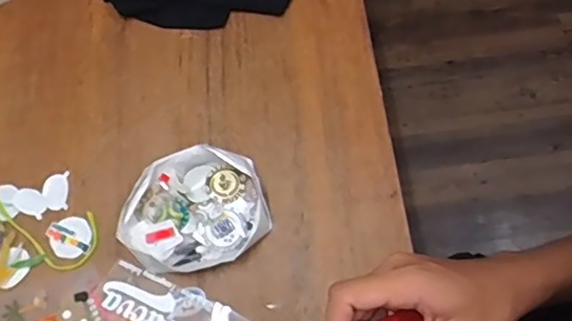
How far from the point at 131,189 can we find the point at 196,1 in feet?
1.070

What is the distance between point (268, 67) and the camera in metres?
0.918

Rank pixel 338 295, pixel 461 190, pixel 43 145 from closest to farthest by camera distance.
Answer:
pixel 338 295
pixel 43 145
pixel 461 190

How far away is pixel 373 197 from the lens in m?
0.838

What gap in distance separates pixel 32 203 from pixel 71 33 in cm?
28.5

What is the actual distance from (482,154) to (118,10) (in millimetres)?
1134

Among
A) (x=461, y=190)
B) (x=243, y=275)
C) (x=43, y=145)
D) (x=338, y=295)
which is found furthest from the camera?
(x=461, y=190)

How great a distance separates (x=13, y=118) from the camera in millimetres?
921

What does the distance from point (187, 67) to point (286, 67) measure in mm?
156

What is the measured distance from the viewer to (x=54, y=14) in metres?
0.984

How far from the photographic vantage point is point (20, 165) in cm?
89.7

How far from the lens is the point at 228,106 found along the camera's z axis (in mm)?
901

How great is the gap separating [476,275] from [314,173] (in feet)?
1.684

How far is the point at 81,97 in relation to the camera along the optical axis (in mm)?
925

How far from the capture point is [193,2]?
94.8cm

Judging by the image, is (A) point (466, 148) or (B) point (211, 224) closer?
(B) point (211, 224)

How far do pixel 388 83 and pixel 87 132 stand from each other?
104.3cm

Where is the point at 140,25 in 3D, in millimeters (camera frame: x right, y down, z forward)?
(-238, -221, 962)

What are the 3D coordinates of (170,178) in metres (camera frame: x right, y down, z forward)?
(-0.164, 0.025, 0.848)

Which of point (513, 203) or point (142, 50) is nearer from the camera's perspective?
point (142, 50)

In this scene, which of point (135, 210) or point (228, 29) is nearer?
point (135, 210)

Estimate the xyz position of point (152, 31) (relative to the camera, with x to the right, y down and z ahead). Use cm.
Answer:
(-21.7, -21.0, 95.5)

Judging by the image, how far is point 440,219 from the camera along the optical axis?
159.6 centimetres
